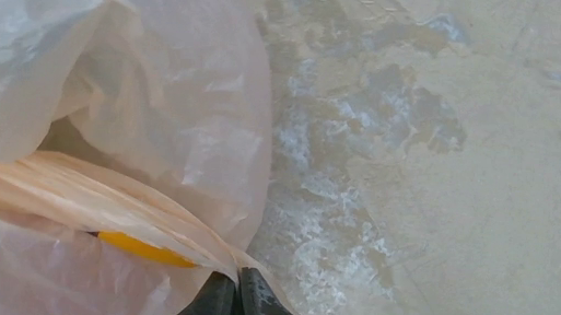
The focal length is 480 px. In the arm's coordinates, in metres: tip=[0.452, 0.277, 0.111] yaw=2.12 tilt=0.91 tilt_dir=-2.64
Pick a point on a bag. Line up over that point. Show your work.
Bag: pixel (23, 70)
Spot straight below the gripper: (231, 266)
Gap right in the picture: about -0.062 m
Gap up in the picture: about 0.060 m
Picture right, in the arm's axes = (cos(yaw), sin(yaw)) = (cos(2.12), sin(2.12)) = (-0.522, 0.853)
Picture up, in the arm's axes = (-sin(yaw), cos(yaw)) = (-0.853, -0.522)
Move = gap right * picture right + gap up * picture up = -0.062 * (-0.522, 0.853) + 0.060 * (-0.853, -0.522) = (-0.019, -0.084) m
New position = tip + move = (0.452, 0.277) + (-0.019, -0.084) = (0.433, 0.193) m
Length of the move = sqrt((-0.019)^2 + (-0.084)^2) = 0.086 m
Lined up already (within 0.02 m)? 0.086 >= 0.02, so no
